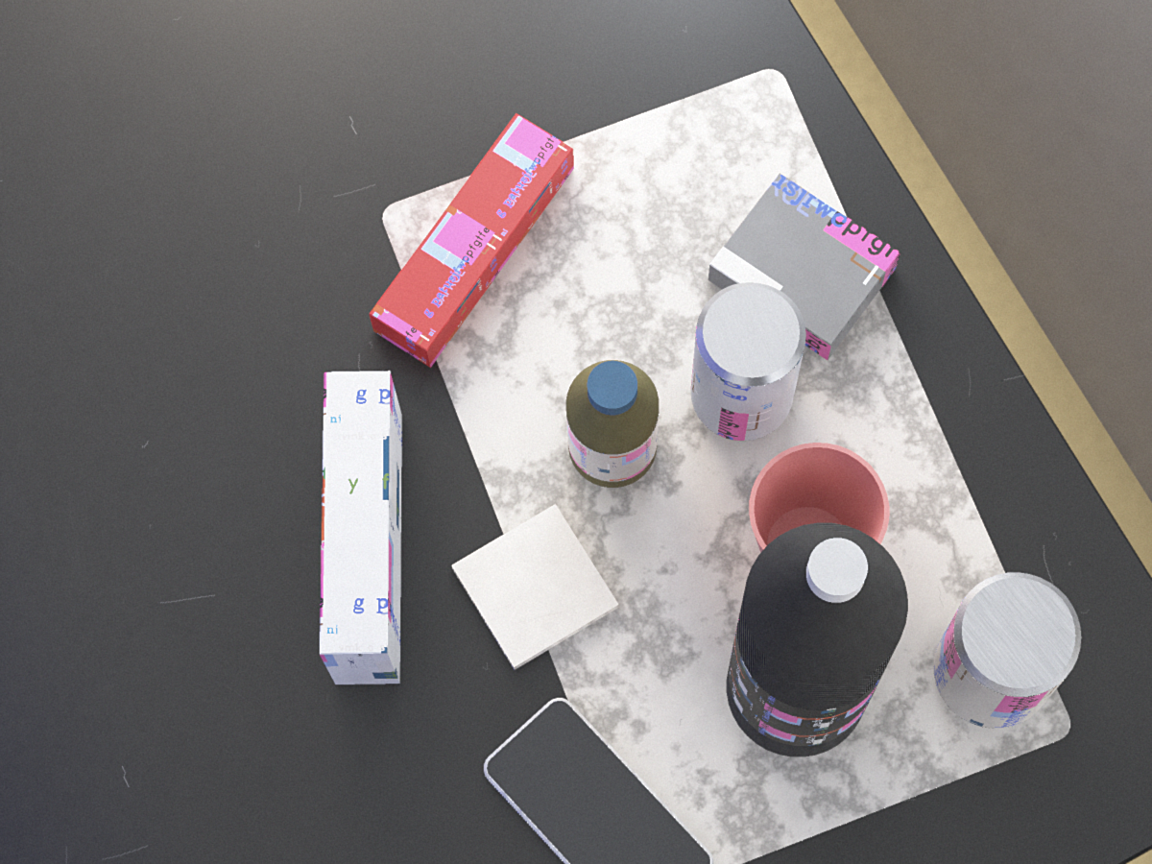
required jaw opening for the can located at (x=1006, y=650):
0.07m
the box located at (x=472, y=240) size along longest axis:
0.17m
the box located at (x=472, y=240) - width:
0.05m
